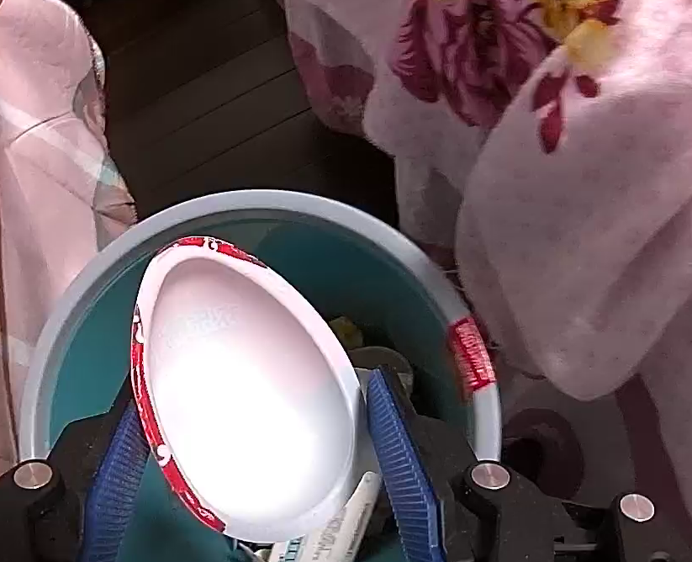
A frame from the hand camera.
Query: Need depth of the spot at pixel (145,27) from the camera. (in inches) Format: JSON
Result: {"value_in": 37.9}
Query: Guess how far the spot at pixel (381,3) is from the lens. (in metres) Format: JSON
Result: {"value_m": 0.278}
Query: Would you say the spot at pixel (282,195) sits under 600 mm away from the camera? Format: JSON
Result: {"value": true}
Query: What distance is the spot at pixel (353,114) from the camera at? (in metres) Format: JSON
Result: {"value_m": 0.512}
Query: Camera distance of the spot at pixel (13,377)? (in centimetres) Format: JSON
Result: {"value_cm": 22.9}
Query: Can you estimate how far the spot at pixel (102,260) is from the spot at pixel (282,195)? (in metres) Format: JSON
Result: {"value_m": 0.102}
